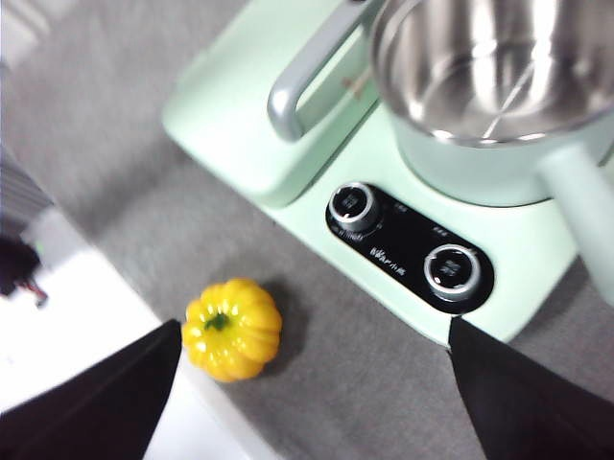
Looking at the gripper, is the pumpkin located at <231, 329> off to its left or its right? left
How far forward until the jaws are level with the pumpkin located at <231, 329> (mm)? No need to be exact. 180
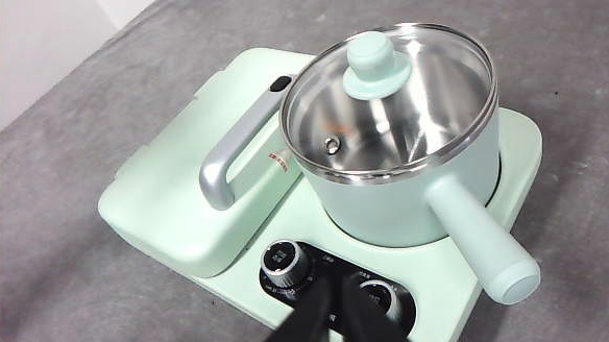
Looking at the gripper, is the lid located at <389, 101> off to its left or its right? right
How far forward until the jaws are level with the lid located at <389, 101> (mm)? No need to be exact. 214
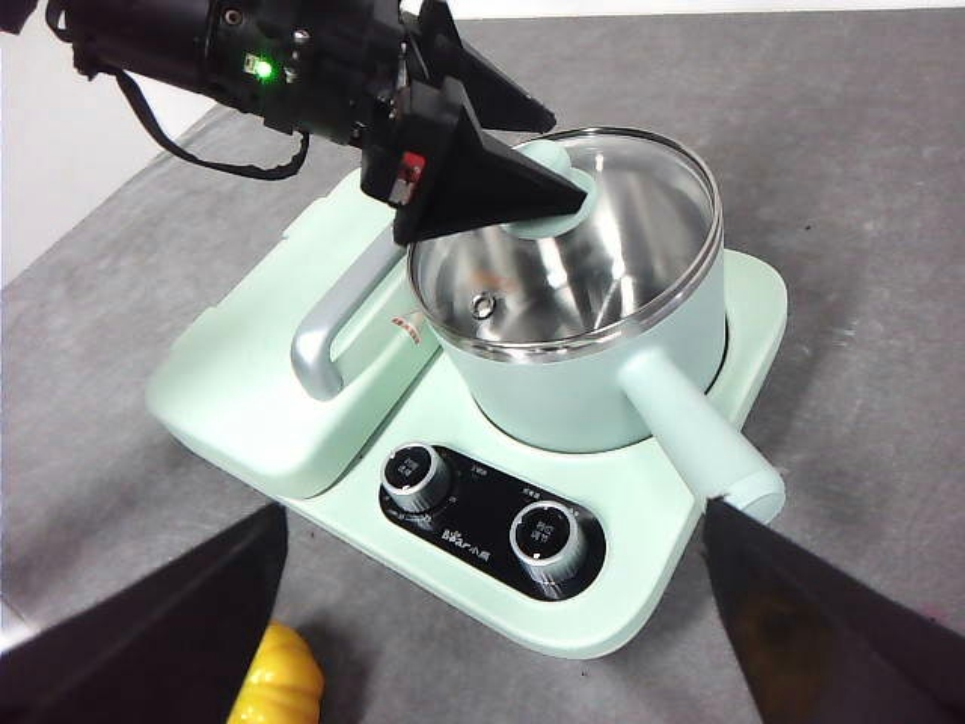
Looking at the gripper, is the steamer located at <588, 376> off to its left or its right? right
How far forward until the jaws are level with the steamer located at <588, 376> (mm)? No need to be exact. 176
